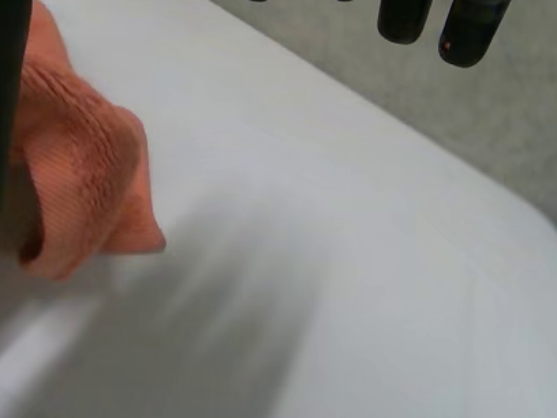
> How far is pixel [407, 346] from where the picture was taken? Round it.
The depth of pixel [407, 346] is 0.35 m.
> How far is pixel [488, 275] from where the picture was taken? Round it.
The depth of pixel [488, 275] is 0.48 m.
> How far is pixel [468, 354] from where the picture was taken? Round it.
The depth of pixel [468, 354] is 0.38 m.
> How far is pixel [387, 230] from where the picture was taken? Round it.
The depth of pixel [387, 230] is 0.45 m.
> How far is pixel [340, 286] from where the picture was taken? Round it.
The depth of pixel [340, 286] is 0.36 m.
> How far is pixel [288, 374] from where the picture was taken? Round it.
The depth of pixel [288, 374] is 0.29 m.
